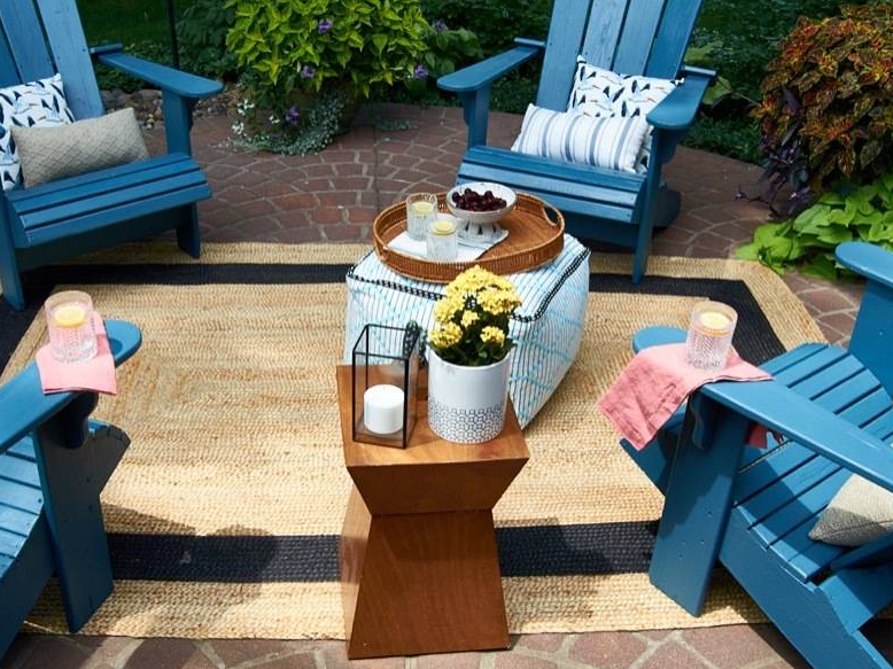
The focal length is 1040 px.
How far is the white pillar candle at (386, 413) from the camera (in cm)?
208.6
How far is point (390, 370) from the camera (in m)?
2.141
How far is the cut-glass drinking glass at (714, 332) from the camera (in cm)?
208.0
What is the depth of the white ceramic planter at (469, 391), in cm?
209.0
